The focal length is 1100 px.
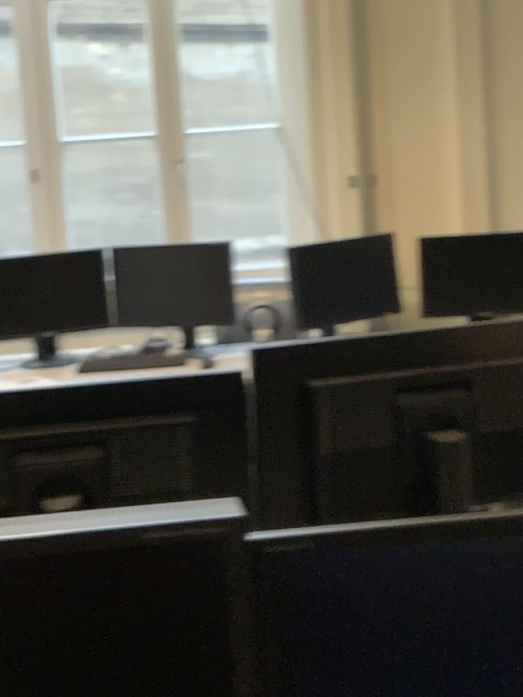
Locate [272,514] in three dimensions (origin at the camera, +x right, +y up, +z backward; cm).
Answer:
(2, -24, -163)

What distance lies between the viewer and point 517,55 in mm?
4951

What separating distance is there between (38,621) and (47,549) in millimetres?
59

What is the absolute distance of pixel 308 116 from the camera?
4.93 meters

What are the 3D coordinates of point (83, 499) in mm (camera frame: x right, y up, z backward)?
(-247, -208, -1538)

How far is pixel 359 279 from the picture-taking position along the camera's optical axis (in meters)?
4.57

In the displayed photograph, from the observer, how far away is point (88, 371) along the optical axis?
1.60 m

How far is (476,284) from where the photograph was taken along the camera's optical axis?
4760 millimetres

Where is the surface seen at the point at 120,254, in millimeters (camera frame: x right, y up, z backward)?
(-622, 413, -4782)

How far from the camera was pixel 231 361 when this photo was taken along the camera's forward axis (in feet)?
5.37

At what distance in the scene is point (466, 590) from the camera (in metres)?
0.96

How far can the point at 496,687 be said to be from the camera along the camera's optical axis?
3.15ft

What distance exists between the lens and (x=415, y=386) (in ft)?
5.53
